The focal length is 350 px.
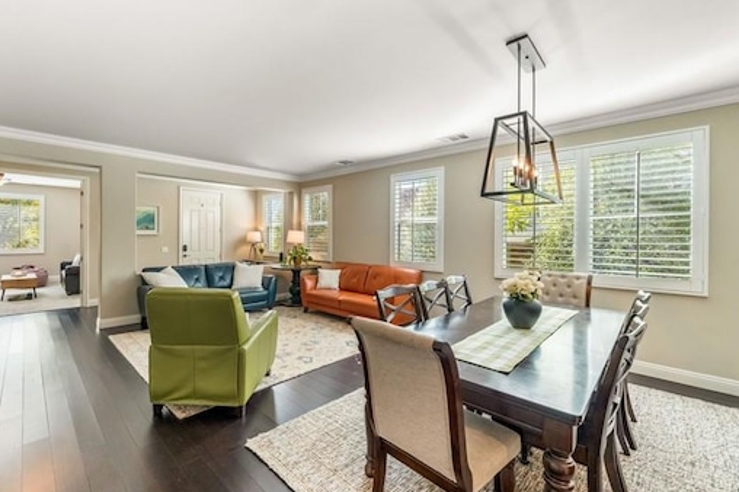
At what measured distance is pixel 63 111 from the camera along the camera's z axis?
10.4 ft

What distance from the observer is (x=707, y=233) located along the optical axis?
128 inches

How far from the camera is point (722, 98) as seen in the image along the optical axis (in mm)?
3162

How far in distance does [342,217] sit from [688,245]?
14.8 feet

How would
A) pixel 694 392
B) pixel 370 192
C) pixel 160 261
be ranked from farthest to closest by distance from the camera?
pixel 160 261
pixel 370 192
pixel 694 392

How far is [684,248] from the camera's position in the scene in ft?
11.0

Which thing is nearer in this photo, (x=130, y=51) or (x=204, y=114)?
(x=130, y=51)

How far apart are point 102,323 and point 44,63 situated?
362 centimetres

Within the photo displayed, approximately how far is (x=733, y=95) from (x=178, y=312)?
188 inches

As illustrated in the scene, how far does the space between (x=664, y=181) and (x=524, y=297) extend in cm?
232

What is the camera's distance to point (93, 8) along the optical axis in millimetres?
1736

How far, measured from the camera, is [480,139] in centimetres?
448

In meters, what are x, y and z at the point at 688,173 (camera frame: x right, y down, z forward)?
(2.85, -0.66, 3.33)

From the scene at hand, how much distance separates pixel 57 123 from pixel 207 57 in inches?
103

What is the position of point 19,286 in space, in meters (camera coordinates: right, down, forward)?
(-6.81, 0.77, 6.20)

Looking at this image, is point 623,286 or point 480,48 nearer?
point 480,48

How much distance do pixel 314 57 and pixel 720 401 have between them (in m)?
4.22

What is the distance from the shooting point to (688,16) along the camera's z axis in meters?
2.05

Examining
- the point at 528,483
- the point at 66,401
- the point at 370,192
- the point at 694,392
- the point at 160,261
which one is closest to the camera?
the point at 528,483

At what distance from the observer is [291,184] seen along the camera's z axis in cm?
698

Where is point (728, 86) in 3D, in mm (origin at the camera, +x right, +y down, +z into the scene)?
(2934, -1321, 3061)

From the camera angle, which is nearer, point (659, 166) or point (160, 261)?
point (659, 166)

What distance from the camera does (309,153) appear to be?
5.10 metres
